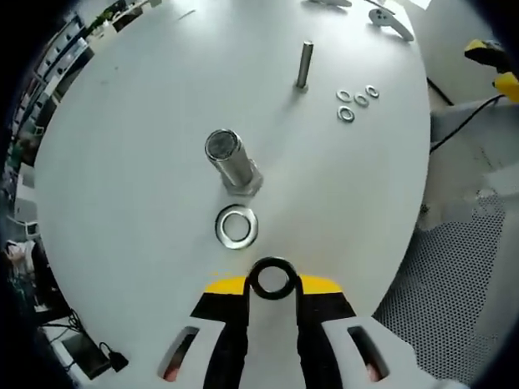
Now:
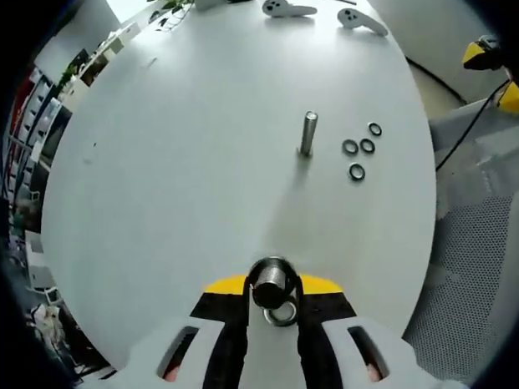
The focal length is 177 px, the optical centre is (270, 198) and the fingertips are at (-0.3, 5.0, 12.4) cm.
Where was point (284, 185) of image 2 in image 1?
[273, 106]
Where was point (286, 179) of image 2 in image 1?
[277, 102]
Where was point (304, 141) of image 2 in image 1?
[301, 69]
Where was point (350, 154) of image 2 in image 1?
[343, 101]
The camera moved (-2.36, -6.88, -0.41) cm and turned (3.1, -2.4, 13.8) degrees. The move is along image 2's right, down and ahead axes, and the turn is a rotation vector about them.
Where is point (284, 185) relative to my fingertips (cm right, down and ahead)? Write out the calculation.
Match in image 1: (273, 106)
Lens distortion: too large to triangulate
Estimated depth ≈ 16.8 cm
Right of the camera = (x − centre x) × depth ÷ focal length = (284 − 270) × 16.8 ÷ 177 = 1.3 cm
Down from the camera = (y − centre y) × depth ÷ focal length = (185 − 198) × 16.8 ÷ 177 = -1.2 cm
Offset = (right, down, depth) − fingertips = (1.3, -1.2, 16.8) − (-0.3, 5.0, 12.4) = (1.6, -6.2, 4.4) cm
Between the fingers? no
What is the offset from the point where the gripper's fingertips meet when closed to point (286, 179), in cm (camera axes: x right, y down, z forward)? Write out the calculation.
Match in image 1: (277, 102)
Lens distortion: too large to triangulate
Estimated depth ≈ 17.0 cm
Right of the camera = (x − centre x) × depth ÷ focal length = (286 − 270) × 17.0 ÷ 177 = 1.5 cm
Down from the camera = (y − centre y) × depth ÷ focal length = (179 − 198) × 17.0 ÷ 177 = -1.8 cm
Offset = (right, down, depth) − fingertips = (1.5, -1.8, 17.0) − (-0.3, 5.0, 12.4) = (1.8, -6.8, 4.6) cm
Between the fingers? no
